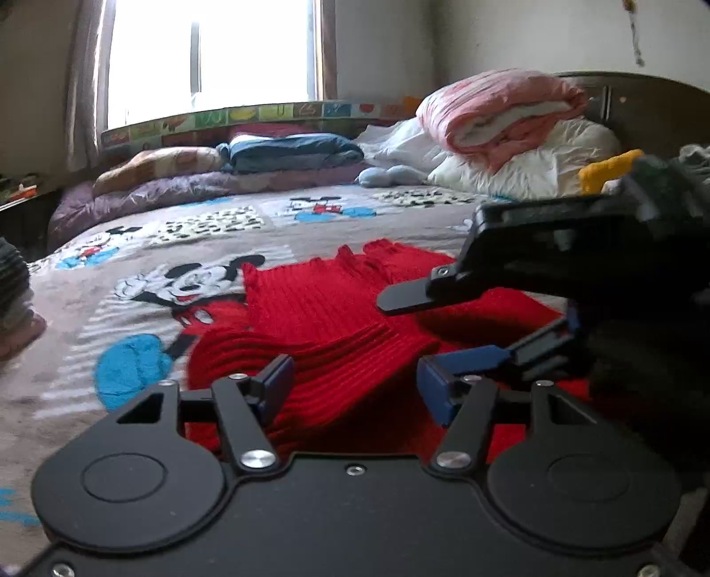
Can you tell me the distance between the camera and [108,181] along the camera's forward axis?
102.9 cm

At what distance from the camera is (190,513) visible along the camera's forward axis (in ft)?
0.137

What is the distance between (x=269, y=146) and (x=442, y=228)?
2.887 feet

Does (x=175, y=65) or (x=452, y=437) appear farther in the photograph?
(x=175, y=65)

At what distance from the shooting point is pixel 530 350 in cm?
17.5

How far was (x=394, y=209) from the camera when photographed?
30.15 inches

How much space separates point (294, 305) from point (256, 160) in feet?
3.482

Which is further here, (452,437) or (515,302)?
(515,302)

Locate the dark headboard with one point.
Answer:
[657, 102]

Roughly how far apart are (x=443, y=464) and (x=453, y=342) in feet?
0.626

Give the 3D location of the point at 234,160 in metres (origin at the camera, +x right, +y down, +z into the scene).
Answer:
(-0.473, -0.483, 1.147)

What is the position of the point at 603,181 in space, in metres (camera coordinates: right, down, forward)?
(0.532, -0.226, 0.544)

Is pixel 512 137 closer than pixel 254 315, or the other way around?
pixel 254 315

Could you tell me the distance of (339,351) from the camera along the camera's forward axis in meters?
0.190

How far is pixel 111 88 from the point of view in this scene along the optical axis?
1.138 metres

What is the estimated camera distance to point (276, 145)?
1200 mm

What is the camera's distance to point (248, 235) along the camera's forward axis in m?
0.593

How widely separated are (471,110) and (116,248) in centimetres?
107.3
